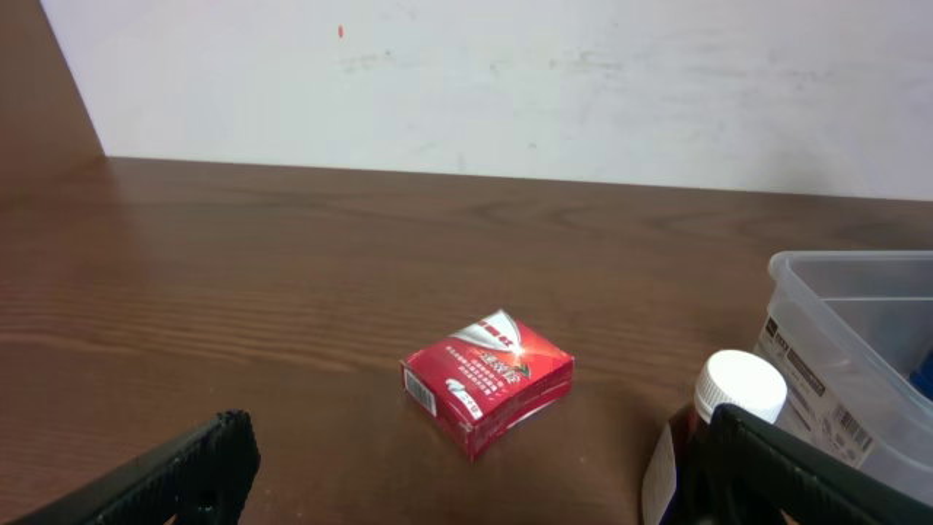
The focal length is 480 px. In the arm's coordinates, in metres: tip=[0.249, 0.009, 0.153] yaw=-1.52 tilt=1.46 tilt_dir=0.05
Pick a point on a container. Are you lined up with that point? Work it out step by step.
Container: at (847, 333)
Where the gripper would land if lowered straight down: below the image
Error right in the image ≈ 0.184 m
Error up in the image ≈ 0.110 m
Image right, in the arm's axes = (cos(yaw), sin(yaw)) = (cos(-1.52), sin(-1.52)) = (0.051, -0.999)
Image up, in the arm's axes = (-sin(yaw), cos(yaw)) = (0.999, 0.051)
Move = error right × image right + error up × image up = 0.184 × (0.051, -0.999) + 0.110 × (0.999, 0.051) = (0.119, -0.178) m
New position = tip + move = (0.249, 0.009) + (0.119, -0.178) = (0.368, -0.169) m
Length of the move = √(0.119² + (-0.178)²) = 0.214 m
Lined up (within 0.02 m)? 0.214 ≥ 0.02, so no
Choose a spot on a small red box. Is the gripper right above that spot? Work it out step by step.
Small red box: at (484, 378)
Where the gripper would land if lowered straight down: below the image
Error right in the image ≈ 0.014 m
Error up in the image ≈ 0.136 m
Image right, in the arm's axes = (cos(yaw), sin(yaw)) = (cos(-1.52), sin(-1.52)) = (0.051, -0.999)
Image up, in the arm's axes = (-sin(yaw), cos(yaw)) = (0.999, 0.051)
Move = error right × image right + error up × image up = 0.014 × (0.051, -0.999) + 0.136 × (0.999, 0.051) = (0.137, -0.007) m
New position = tip + move = (0.249, 0.009) + (0.137, -0.007) = (0.386, 0.002) m
Length of the move = √(0.137² + (-0.007)²) = 0.137 m
Lined up (within 0.02 m)? 0.137 ≥ 0.02, so no
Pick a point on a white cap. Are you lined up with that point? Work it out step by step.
White cap: at (739, 379)
Where the gripper would land if lowered straight down: below the image
Error right in the image ≈ 0.109 m
Error up in the image ≈ 0.069 m
Image right, in the arm's axes = (cos(yaw), sin(yaw)) = (cos(-1.52), sin(-1.52)) = (0.051, -0.999)
Image up, in the arm's axes = (-sin(yaw), cos(yaw)) = (0.999, 0.051)
Move = error right × image right + error up × image up = 0.109 × (0.051, -0.999) + 0.069 × (0.999, 0.051) = (0.074, -0.105) m
New position = tip + move = (0.249, 0.009) + (0.074, -0.105) = (0.323, -0.096) m
Length of the move = √(0.074² + (-0.105)²) = 0.128 m
Lined up (within 0.02 m)? 0.128 ≥ 0.02, so no
